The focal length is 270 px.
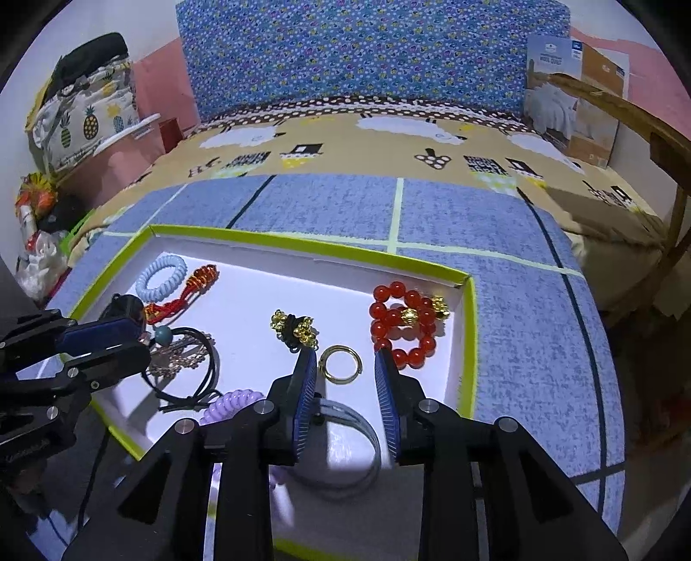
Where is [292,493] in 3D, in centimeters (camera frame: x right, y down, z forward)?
(-2.4, 9.4, 9.4)

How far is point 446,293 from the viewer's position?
146 millimetres

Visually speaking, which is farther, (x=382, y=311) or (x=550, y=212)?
(x=550, y=212)

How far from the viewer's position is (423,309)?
0.456 ft

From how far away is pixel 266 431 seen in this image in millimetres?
69

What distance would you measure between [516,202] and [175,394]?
0.359m

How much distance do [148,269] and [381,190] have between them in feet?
0.804

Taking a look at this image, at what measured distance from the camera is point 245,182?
30.4 centimetres

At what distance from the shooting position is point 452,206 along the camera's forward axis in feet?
0.774

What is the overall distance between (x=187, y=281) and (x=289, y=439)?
0.518 feet

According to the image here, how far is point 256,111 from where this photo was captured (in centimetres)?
101.0

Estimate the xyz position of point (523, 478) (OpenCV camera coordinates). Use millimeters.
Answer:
(45, 47, 42)

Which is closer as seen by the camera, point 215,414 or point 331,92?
point 215,414

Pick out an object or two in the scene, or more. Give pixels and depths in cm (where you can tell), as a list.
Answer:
- red bead bracelet [400, 320]
- blue checked mat [518, 302]: 15.7 cm
- gold ring [341, 364]
- clear bangle [345, 414]

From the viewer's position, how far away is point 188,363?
0.140 meters

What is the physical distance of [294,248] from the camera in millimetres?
170

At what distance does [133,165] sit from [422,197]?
107.8cm

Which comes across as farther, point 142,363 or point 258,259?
point 258,259
